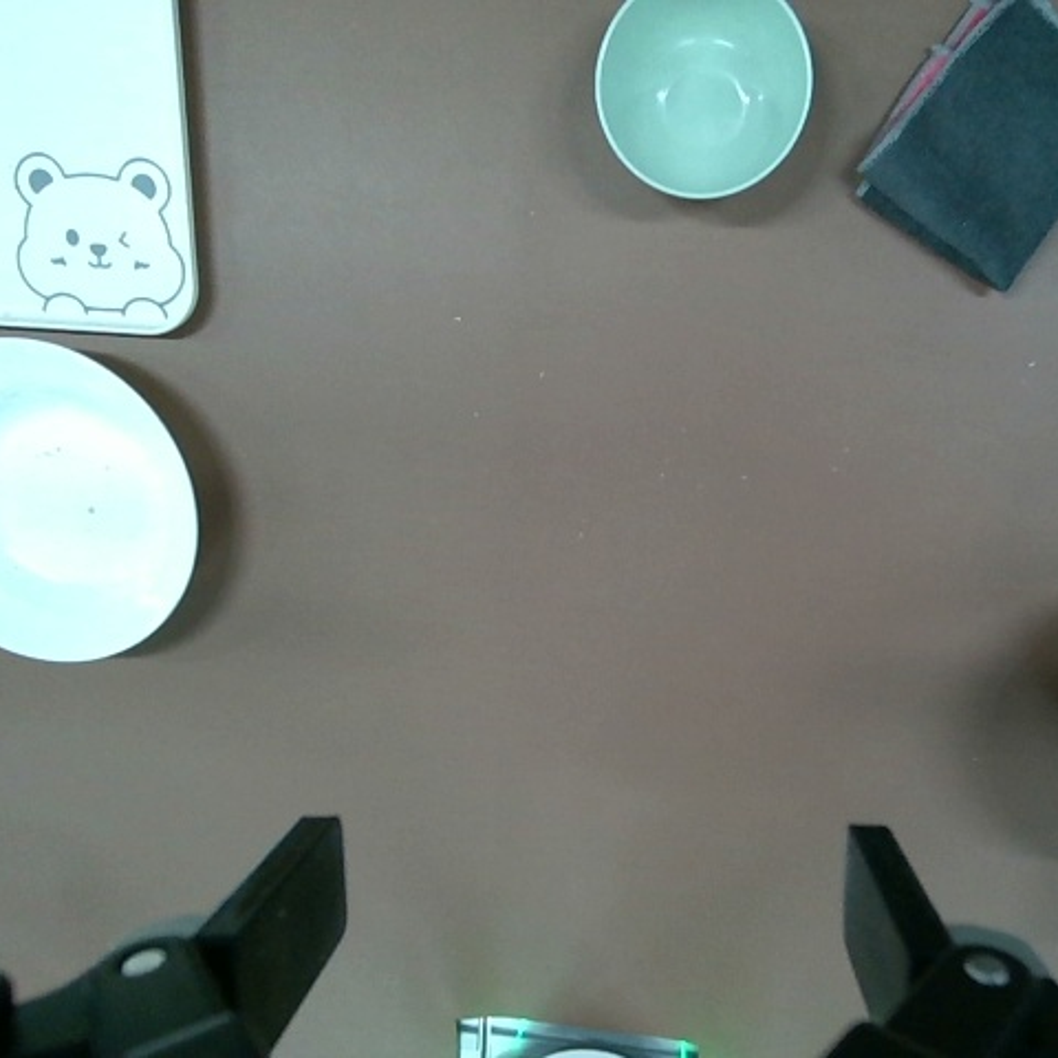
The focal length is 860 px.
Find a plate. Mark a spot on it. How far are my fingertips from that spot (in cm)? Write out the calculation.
Where the fingertips would meet: pixel (601, 843), depth ~ 16.4 cm
Plate: pixel (71, 505), depth ~ 60.9 cm
Forward = object depth - fingertip depth = 60.9 - 16.4 = 44.5 cm
Right of the fingertips ~ -41.1 cm
Down from the fingertips ~ -7.9 cm
Distance = sqrt(forward**2 + right**2 + down**2) = sqrt(44.5**2 + (-41.1)**2 + (-7.9)**2) = 61.1 cm
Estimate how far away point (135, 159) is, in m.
0.550
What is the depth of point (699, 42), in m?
0.498
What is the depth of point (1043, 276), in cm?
53.1
